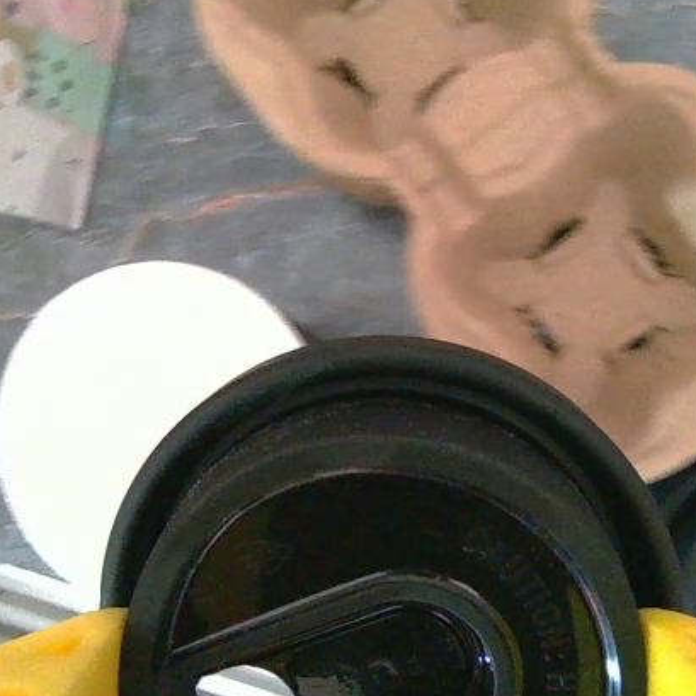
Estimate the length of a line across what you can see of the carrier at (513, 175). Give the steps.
Actual size ≈ 8.5 cm
Endpoints: (407, 259), (655, 65)
Size in the image = √((655 − 407)² + (259 − 65)²) = 315 px
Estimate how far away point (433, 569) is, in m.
0.09
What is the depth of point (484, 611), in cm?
8.5
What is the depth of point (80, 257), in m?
0.28
